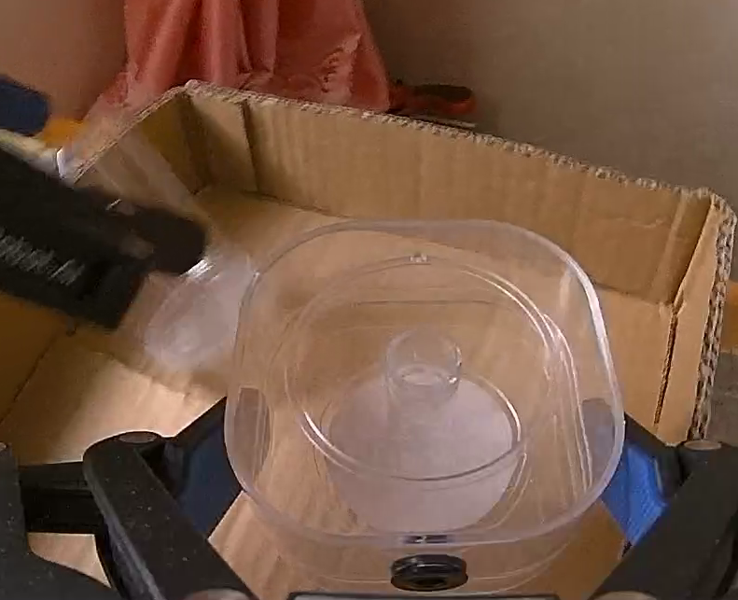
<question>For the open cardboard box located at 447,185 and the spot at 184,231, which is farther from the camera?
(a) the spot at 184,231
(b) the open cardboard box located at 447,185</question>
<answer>b</answer>
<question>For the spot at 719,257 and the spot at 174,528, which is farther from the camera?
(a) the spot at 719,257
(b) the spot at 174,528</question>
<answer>a</answer>
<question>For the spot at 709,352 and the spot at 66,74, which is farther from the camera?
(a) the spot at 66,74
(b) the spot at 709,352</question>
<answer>a</answer>
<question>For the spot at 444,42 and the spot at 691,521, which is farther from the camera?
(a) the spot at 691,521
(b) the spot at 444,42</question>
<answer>b</answer>
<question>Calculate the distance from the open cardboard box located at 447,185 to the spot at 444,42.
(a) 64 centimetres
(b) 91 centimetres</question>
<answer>a</answer>
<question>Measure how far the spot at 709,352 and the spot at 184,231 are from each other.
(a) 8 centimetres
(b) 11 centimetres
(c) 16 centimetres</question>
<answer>c</answer>
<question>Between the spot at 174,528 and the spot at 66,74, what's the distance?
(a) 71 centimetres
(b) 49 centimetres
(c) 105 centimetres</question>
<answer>a</answer>
